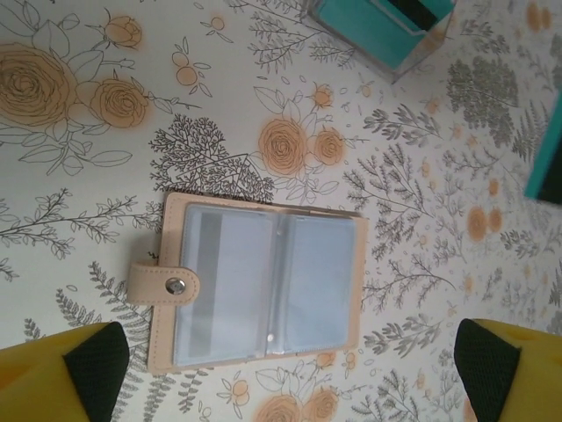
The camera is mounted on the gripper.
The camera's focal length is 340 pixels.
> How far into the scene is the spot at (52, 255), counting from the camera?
Roughly 16.9 centimeters
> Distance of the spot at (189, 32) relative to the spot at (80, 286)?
Roughly 15.8 centimeters
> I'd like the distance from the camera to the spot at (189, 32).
Roughly 20.6 centimeters
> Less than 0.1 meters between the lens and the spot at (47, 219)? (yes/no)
No
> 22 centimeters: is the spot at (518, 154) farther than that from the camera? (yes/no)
Yes
